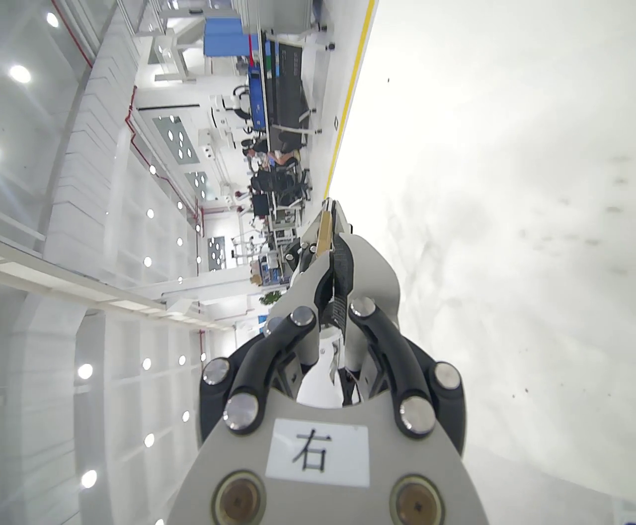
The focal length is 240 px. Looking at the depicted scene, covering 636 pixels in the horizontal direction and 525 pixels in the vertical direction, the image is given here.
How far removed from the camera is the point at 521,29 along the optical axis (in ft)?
0.516

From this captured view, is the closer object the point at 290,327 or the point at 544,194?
the point at 290,327

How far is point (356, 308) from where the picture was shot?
85 mm

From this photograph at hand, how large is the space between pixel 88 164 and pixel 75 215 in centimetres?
77.0

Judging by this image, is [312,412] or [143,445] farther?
[143,445]

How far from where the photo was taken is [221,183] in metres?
5.854

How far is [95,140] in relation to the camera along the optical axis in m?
3.131

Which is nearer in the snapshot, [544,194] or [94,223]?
[544,194]

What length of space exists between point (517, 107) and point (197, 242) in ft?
21.902

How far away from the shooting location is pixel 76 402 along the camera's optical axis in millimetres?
2548

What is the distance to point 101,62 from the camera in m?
3.194

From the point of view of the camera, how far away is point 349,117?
0.483m

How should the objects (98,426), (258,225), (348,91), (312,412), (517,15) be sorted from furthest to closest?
(258,225), (98,426), (348,91), (517,15), (312,412)

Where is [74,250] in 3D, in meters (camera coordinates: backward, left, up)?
(-2.728, 3.044, -0.038)

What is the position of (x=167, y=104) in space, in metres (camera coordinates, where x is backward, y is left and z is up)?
(-4.515, 3.023, 2.832)

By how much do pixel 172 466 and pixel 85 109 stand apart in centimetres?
596.3

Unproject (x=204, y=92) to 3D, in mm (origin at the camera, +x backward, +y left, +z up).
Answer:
(-4511, 2258, 3034)

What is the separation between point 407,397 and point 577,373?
0.688 feet

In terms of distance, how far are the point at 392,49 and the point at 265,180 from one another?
4.207 m

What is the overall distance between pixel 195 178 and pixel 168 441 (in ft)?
18.256

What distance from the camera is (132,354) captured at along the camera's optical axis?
12.071ft

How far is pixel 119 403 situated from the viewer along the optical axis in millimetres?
3191

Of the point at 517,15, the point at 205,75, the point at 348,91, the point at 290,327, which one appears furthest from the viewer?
the point at 205,75
